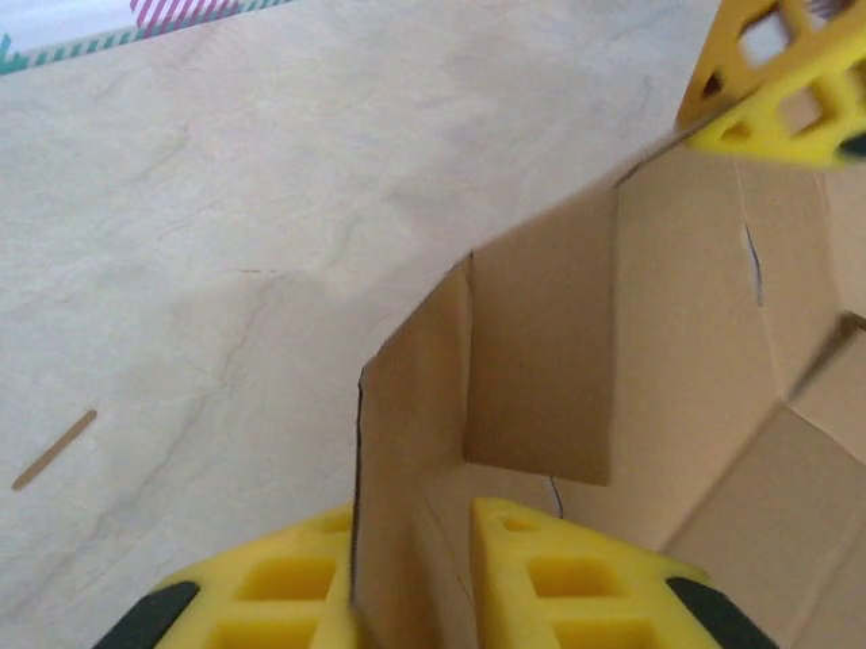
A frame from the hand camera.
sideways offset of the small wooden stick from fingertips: 5.9in to the left.
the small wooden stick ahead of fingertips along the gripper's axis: 4.6in.
